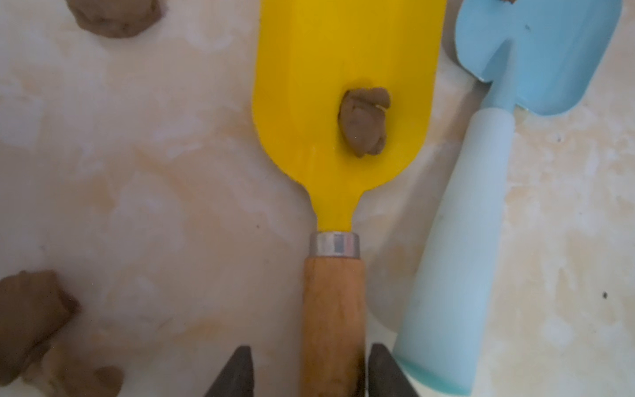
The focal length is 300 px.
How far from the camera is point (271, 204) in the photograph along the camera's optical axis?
116 mm

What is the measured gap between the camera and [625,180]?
16.1 centimetres

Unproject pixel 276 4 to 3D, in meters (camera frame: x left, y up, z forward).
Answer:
(0.015, 0.064, 0.104)

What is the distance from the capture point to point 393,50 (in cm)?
11.5

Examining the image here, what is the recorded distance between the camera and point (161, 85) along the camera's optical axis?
4.32 inches

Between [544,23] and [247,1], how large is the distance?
0.144 meters

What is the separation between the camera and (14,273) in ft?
0.310

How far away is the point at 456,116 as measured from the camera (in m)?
0.140

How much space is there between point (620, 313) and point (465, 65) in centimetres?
13.9

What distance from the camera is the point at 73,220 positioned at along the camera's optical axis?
0.327ft

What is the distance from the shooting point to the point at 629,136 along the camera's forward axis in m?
0.164

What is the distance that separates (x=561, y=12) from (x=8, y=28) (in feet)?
0.772

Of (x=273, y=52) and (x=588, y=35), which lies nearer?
(x=273, y=52)

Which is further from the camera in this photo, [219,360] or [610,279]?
[610,279]

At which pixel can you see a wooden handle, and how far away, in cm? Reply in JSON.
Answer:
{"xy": [332, 297], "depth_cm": 9.5}

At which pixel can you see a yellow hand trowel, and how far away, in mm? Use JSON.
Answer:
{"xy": [349, 46], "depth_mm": 111}

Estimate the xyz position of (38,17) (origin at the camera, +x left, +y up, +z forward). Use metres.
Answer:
(0.099, 0.060, 0.102)

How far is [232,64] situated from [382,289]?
10.5 centimetres

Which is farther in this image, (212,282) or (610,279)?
(610,279)
